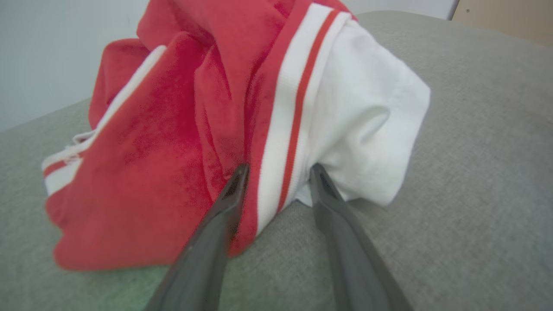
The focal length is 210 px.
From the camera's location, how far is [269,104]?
9.6cm

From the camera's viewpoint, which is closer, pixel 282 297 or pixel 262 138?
pixel 282 297

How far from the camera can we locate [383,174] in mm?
93

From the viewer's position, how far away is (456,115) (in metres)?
0.14

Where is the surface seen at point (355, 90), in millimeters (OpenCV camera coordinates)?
(34, -33, 92)

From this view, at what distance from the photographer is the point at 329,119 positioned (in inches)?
3.75

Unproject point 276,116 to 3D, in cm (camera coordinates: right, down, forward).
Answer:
(-0.1, -2.2, 9.7)

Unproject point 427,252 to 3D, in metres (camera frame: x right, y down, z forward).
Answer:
(0.061, 0.036, 0.084)

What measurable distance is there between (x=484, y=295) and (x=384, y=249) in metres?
0.04

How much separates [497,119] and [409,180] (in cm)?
10.6

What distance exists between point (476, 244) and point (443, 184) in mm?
31

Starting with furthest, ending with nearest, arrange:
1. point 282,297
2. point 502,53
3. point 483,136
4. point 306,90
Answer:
1. point 502,53
2. point 483,136
3. point 306,90
4. point 282,297

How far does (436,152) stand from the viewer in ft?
0.40

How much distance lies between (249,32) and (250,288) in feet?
0.37

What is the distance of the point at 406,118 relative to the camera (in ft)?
0.32

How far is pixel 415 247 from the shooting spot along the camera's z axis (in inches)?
3.36

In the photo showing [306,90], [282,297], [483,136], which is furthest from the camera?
[483,136]

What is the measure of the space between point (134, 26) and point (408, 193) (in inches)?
17.29

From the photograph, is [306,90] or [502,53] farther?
[502,53]

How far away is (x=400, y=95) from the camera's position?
0.10 metres

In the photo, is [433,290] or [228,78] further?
[228,78]

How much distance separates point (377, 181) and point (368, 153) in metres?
0.01

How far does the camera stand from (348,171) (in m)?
0.10
